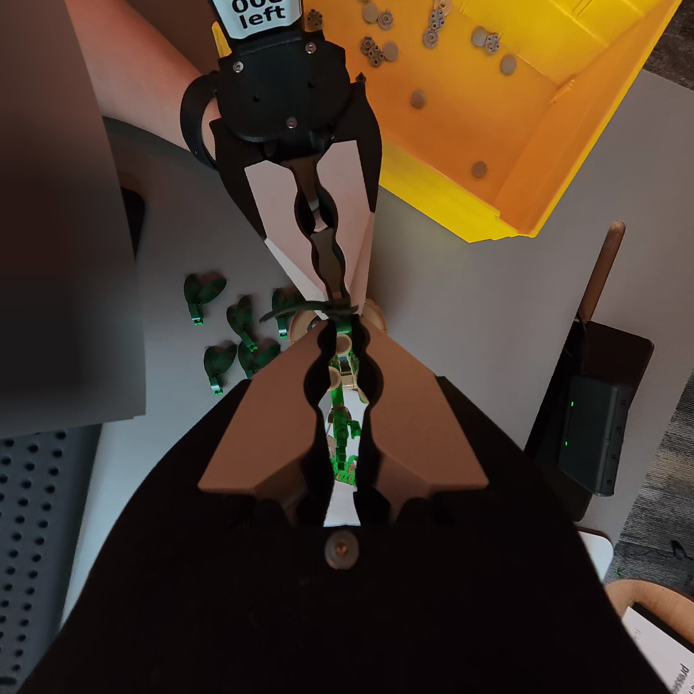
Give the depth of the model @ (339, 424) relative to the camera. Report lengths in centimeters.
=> 15.5 centimeters
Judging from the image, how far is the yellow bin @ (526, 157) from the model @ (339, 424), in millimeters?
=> 342 millimeters
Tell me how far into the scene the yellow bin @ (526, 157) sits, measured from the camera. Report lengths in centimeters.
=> 30.6 centimeters
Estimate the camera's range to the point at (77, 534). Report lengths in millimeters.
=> 344 millimeters
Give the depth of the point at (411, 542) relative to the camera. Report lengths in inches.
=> 2.0 inches
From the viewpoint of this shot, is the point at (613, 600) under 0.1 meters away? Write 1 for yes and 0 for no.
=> 0
